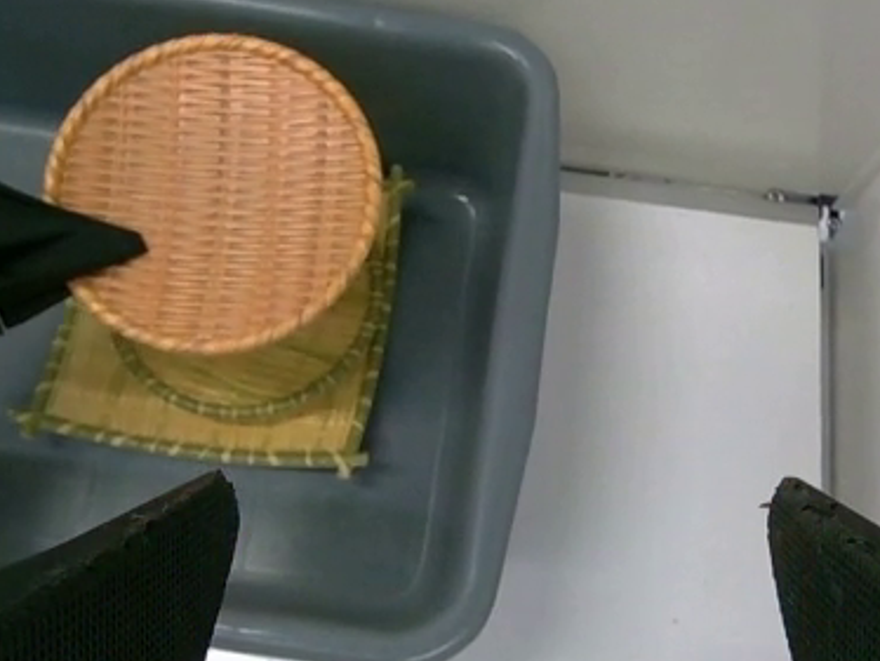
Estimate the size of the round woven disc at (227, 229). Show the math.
Actual span ≈ 17.7 cm
Opposite edges: (173, 40), (261, 345)
Span in the image = √((261 - 173)² + (345 - 40)²) = 317 px
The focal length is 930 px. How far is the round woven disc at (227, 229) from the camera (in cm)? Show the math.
Distance from the camera = focal length · actual span / span in the image = 930 · 17.7 / 317 = 51.9 cm
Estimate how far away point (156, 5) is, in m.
0.540
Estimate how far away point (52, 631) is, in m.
0.094
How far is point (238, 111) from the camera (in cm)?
50.8
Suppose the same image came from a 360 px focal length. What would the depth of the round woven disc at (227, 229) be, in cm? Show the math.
Distance from the camera = focal length · actual span / span in the image = 360 · 17.7 / 317 = 20.1 cm
